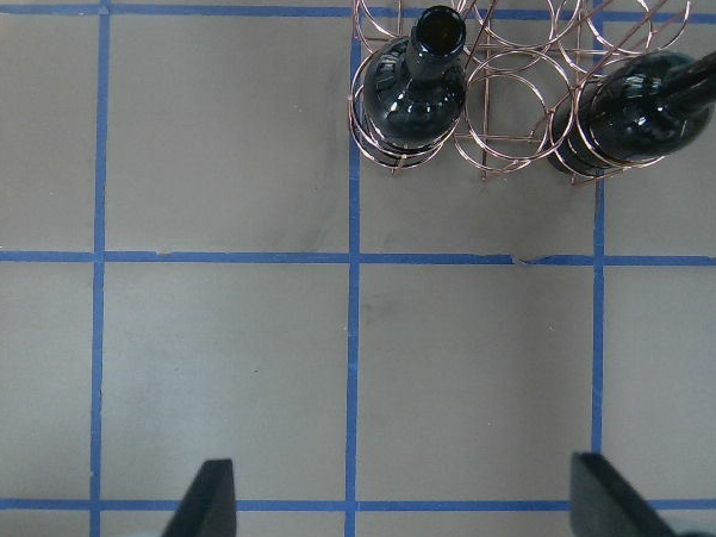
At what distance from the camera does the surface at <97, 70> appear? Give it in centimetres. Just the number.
52.7
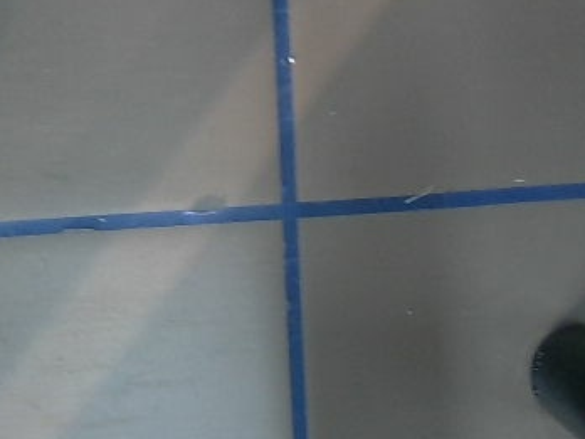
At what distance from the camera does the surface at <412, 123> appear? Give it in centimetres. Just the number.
49.5
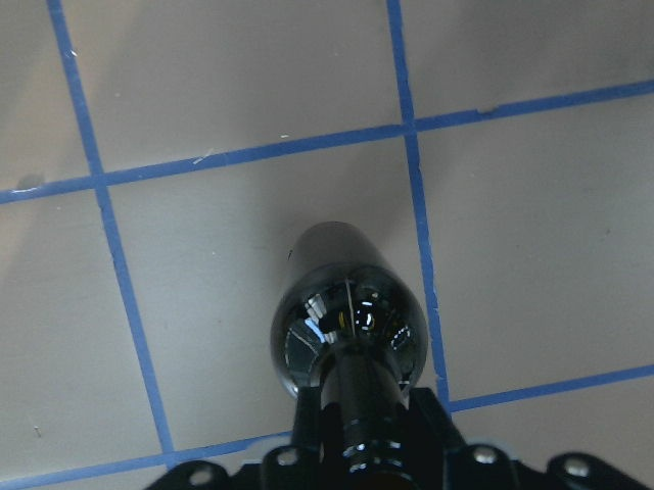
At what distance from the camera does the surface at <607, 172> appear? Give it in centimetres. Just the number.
38.0
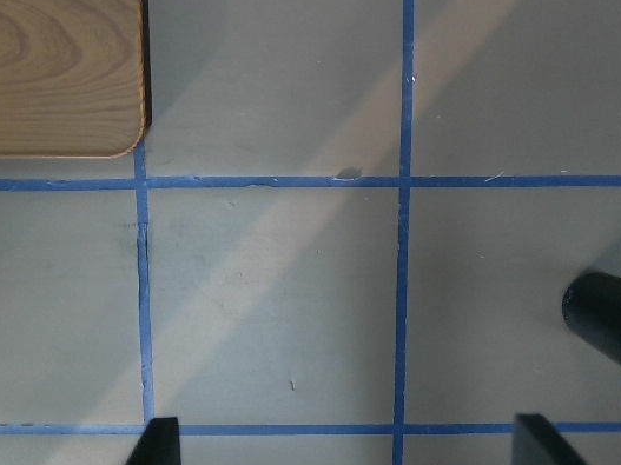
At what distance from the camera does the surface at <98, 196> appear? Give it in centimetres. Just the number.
49.7
